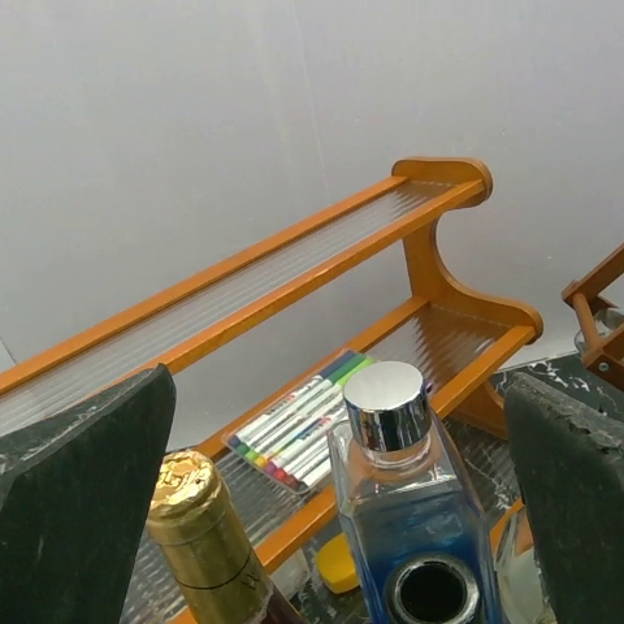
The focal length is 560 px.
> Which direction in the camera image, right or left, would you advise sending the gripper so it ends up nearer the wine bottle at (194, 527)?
left
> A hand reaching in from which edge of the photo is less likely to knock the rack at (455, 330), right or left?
left
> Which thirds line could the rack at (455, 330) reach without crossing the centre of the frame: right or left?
right
